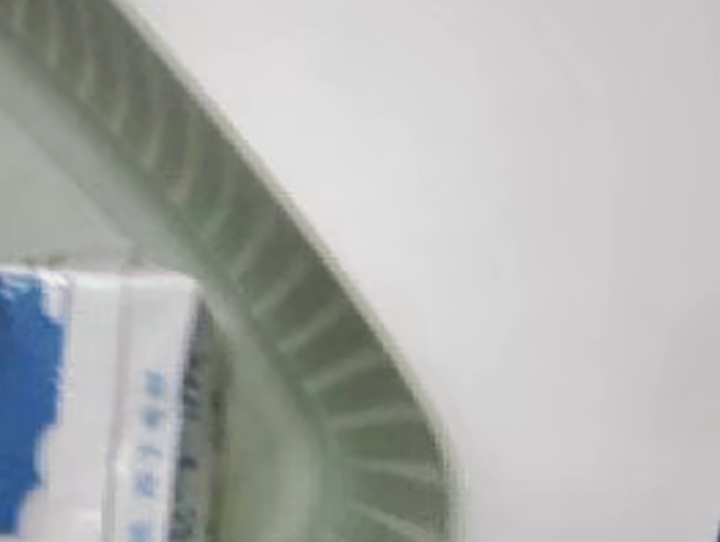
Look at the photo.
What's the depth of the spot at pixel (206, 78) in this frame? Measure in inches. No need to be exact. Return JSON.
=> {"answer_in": 15}
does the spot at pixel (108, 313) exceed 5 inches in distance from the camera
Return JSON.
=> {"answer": true}
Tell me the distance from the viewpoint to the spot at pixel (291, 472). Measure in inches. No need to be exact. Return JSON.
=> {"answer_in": 14}
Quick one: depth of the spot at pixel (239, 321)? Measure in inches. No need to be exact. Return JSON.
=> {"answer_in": 14}
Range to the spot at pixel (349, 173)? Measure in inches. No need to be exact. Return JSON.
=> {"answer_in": 15}
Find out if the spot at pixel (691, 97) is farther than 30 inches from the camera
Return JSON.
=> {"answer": false}
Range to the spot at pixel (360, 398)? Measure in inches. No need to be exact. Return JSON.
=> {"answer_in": 14}
